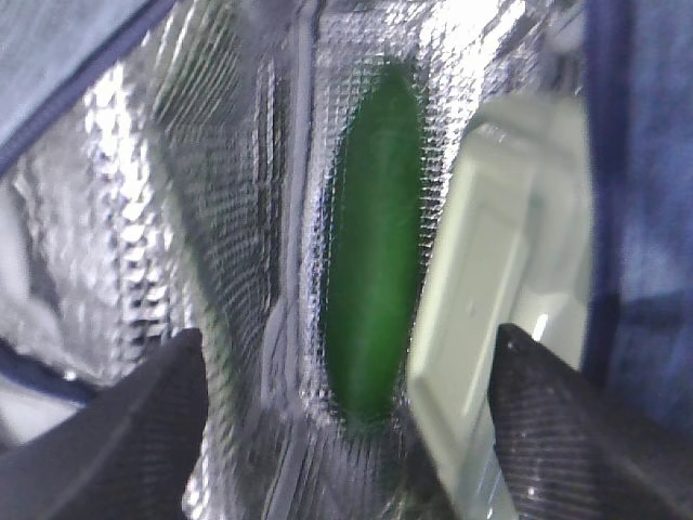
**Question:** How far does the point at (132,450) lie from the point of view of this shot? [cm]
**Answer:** It's roughly 7.9 cm from the lens.

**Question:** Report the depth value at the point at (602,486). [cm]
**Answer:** 7.0 cm from the camera.

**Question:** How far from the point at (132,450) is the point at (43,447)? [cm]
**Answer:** Somewhere around 1.2 cm.

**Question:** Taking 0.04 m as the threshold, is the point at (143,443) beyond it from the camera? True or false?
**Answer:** True

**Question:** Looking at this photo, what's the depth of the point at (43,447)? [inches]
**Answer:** It's 2.9 in away.

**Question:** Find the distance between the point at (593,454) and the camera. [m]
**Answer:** 0.073 m from the camera.

